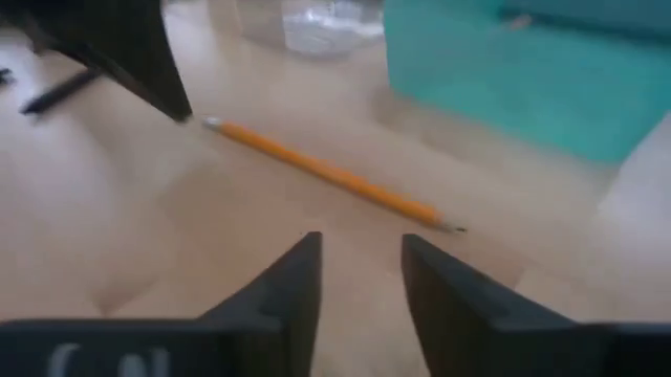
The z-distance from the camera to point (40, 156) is 9.3 in.
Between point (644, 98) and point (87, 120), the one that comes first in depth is point (644, 98).
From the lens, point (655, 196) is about 7.0 in away.
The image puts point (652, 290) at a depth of 5.3 in.
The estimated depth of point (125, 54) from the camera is 6.9 in.
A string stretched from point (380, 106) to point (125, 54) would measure 6.8 in.
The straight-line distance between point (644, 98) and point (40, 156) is 14.6 in.
